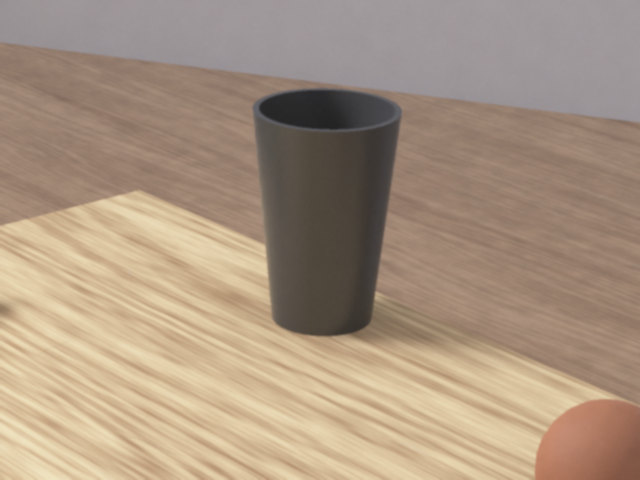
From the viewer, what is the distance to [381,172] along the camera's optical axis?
89.1 cm

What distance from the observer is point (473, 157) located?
4.065m

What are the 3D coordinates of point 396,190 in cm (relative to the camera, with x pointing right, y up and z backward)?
(16.0, 10.3, -384.6)

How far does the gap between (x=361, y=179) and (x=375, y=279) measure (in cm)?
6.4

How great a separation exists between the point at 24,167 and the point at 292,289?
3081mm

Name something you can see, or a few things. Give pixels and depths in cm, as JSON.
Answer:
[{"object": "cup", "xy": [324, 203], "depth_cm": 88.4}]

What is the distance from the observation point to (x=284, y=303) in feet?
3.009

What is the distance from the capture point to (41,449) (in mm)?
797

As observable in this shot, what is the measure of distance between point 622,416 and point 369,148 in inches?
8.62

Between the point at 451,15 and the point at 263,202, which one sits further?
the point at 451,15

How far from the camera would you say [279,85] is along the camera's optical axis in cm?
455.8

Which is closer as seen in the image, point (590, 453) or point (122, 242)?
point (590, 453)

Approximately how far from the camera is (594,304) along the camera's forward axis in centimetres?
329.7

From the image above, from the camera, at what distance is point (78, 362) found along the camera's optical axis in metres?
0.881

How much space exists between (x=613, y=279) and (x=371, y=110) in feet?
8.340

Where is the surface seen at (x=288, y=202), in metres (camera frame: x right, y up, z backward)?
(-0.015, 0.018, -0.890)

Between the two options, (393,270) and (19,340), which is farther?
(393,270)

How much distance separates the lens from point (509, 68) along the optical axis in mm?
4411
